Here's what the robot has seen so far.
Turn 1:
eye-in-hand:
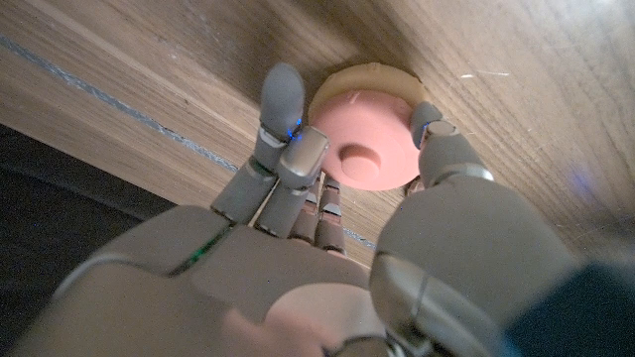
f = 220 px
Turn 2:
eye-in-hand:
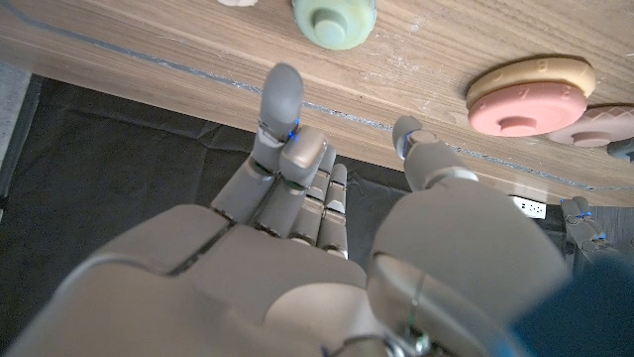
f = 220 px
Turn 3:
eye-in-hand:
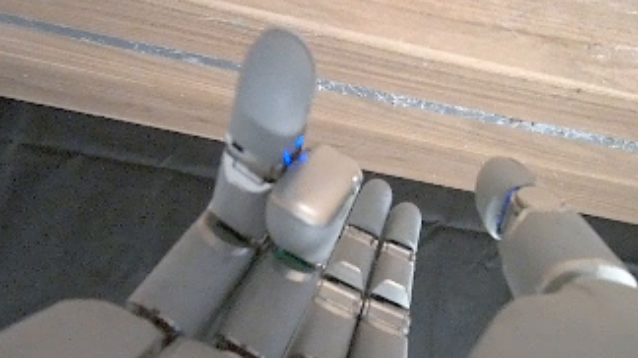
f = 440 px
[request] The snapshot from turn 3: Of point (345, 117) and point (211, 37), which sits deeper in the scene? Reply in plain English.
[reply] I think point (345, 117).
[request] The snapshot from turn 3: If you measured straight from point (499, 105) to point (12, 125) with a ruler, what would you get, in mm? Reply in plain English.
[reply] They're about 626 mm apart.
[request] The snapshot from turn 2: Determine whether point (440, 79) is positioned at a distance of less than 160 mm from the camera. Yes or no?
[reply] No
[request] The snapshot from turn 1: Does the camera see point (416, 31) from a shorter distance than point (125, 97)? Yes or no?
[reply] Yes
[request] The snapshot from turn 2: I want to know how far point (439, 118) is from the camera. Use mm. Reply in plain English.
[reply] Roughly 317 mm.
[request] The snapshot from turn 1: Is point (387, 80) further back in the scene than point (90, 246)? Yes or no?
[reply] No
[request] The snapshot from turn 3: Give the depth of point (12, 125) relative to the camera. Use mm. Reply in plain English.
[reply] 641 mm or so.
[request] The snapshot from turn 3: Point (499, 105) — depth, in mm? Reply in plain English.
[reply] 340 mm or so.
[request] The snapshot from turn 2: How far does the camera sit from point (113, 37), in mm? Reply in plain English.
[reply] Close to 282 mm.
